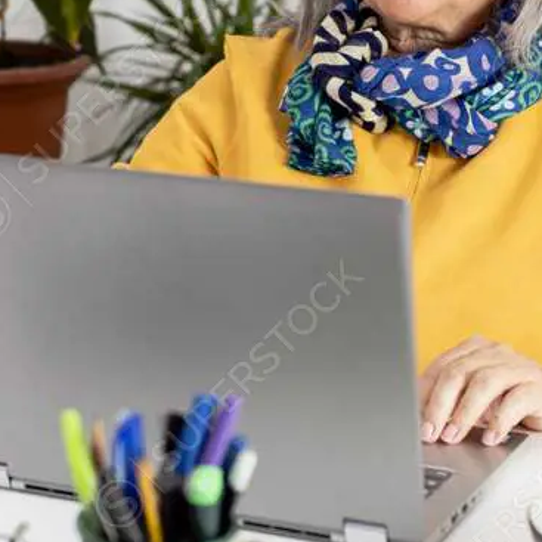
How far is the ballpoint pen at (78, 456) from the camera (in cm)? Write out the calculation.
Opposite edges: (69, 408), (91, 505)
Actual span across the view ≈ 5.6 cm
Span in the image = sqrt((91 - 69)^2 + (505 - 408)^2) = 99 px
Focal length ≈ 1720 px
Depth = focal length * actual span / span in the image = 1720 * 5.6 / 99 = 97.3 cm
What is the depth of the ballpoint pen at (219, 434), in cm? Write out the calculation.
Opposite edges: (236, 395), (209, 466)
Actual span across the view ≈ 4.2 cm
Span in the image = sqrt((236 - 209)^2 + (466 - 395)^2) = 76 px
Depth = focal length * actual span / span in the image = 1720 * 4.2 / 76 = 95.1 cm
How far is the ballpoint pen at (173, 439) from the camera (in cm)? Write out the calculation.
Opposite edges: (175, 411), (172, 475)
Actual span across the view ≈ 3.7 cm
Span in the image = sqrt((175 - 172)^2 + (475 - 411)^2) = 64 px
Depth = focal length * actual span / span in the image = 1720 * 3.7 / 64 = 99.4 cm
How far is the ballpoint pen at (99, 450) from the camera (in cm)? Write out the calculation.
Opposite edges: (96, 421), (102, 480)
Actual span across the view ≈ 3.4 cm
Span in the image = sqrt((102 - 96)^2 + (480 - 421)^2) = 59 px
Depth = focal length * actual span / span in the image = 1720 * 3.4 / 59 = 99.1 cm
